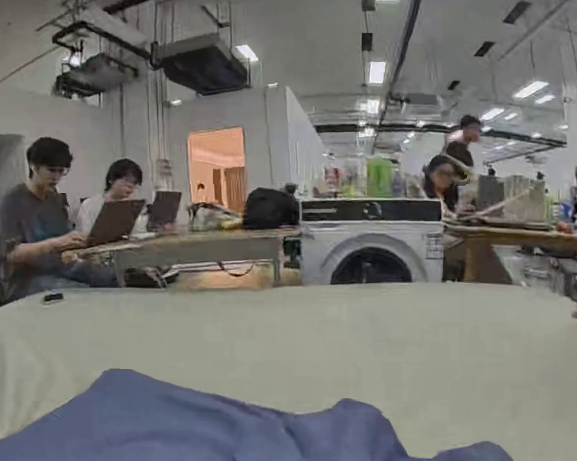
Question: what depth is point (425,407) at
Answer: Around 38.4 centimeters.

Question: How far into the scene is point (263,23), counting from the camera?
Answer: Close to 661.5 centimeters.

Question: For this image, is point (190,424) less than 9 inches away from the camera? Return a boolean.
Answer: false

